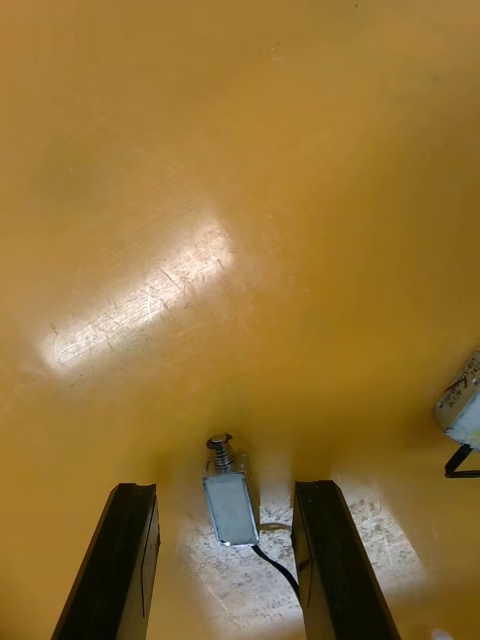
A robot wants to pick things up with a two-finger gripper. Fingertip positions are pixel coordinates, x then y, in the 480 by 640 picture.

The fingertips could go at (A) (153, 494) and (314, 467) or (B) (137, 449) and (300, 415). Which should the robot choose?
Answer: A

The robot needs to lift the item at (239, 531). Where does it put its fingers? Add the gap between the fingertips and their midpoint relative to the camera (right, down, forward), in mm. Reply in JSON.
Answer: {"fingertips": [[170, 489], [295, 479]], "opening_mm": 35, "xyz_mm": [0, 48, 107]}

